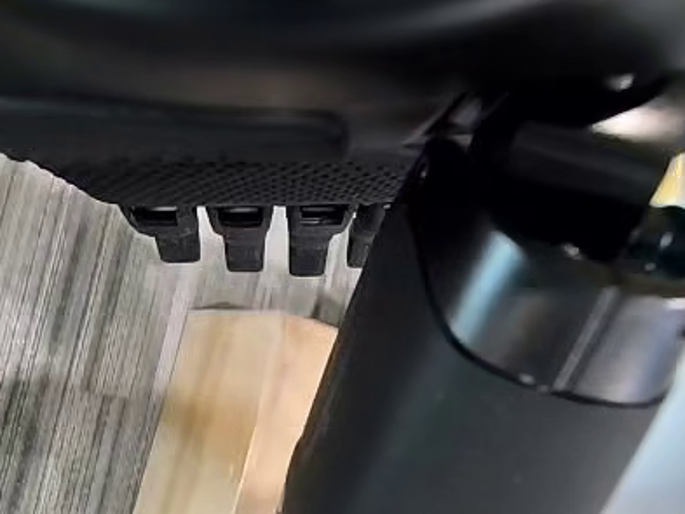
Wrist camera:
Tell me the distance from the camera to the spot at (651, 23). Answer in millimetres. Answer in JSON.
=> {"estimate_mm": 50}
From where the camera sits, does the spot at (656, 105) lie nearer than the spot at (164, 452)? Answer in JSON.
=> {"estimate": true}
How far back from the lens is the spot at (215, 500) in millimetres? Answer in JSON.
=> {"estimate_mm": 448}
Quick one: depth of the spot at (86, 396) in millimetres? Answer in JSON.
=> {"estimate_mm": 525}
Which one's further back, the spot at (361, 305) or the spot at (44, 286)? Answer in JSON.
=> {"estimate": "spot at (44, 286)"}
